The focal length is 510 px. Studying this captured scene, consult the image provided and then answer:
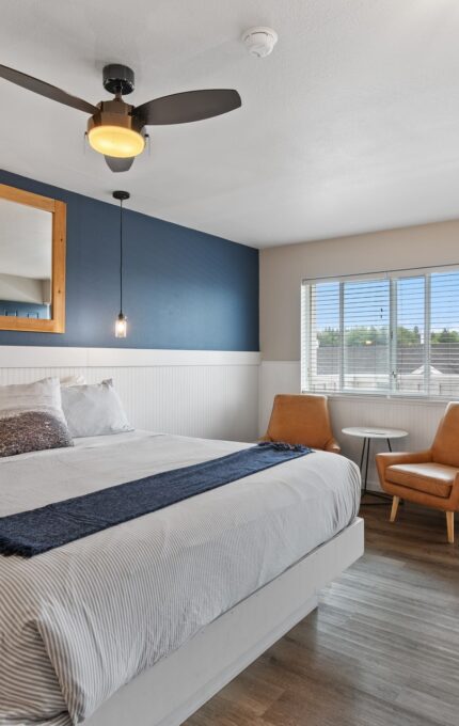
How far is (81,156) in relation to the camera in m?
3.11

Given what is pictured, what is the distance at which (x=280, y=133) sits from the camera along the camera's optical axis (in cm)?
281

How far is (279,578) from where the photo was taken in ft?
6.81

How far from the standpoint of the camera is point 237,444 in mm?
3021

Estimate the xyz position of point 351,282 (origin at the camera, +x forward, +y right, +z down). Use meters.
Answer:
(5.12, 1.22, -0.80)

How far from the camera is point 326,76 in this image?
2240 millimetres

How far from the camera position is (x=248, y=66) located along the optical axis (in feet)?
7.13

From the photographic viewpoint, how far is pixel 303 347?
543cm

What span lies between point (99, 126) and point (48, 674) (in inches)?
74.2

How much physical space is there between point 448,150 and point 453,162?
0.22m

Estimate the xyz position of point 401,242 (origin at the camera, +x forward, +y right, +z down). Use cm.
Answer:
(478, 160, -112)

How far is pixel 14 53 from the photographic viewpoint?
2098 millimetres

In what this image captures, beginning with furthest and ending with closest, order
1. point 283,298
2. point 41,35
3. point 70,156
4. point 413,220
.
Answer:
point 283,298
point 413,220
point 70,156
point 41,35

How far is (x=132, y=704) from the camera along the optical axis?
140 centimetres

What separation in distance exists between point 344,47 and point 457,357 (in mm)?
3199

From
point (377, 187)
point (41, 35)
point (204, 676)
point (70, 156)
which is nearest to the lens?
point (204, 676)

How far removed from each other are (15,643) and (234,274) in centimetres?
450

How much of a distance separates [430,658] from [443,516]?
6.97ft

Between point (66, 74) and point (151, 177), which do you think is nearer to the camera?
point (66, 74)

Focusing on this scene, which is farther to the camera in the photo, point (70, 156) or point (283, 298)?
point (283, 298)

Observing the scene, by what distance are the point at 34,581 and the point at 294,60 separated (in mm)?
2119

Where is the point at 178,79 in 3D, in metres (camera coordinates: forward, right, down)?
(2.29, -0.23, -1.26)

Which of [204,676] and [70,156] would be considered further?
[70,156]
